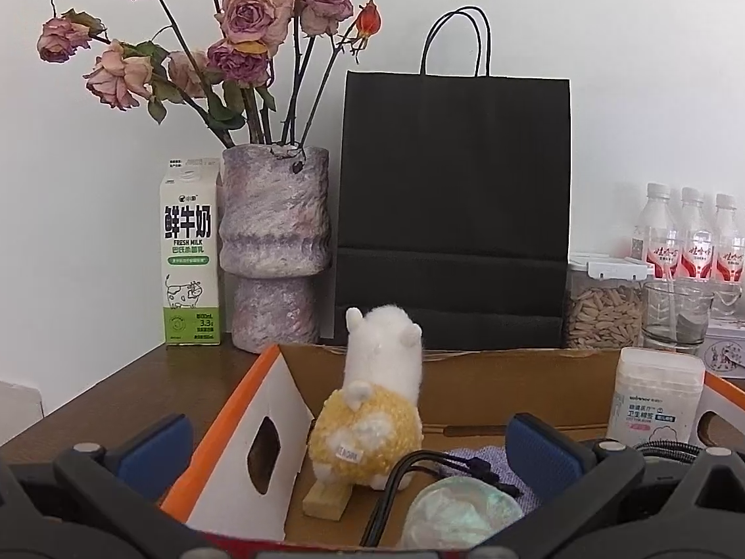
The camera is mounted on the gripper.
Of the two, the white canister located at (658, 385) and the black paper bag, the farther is the black paper bag.
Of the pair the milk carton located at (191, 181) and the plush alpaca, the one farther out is the milk carton.
